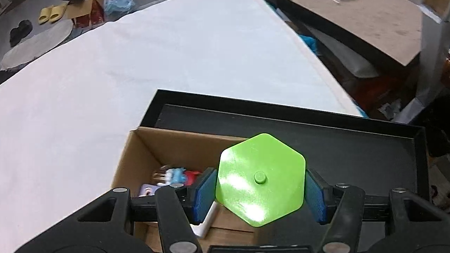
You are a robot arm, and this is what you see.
With the cardboard box at <150, 149> as the goal, is the required motion of the green hexagonal block at <261, 174> to the left or to the right in the image? Left
Does the width of the green hexagonal block at <261, 174> fall short of 10 cm? (Y/N) Y
If a person carried the green hexagonal block at <261, 174> to the cardboard box at <150, 149>, would they be moving it farther from the camera or closer to the camera? Farther
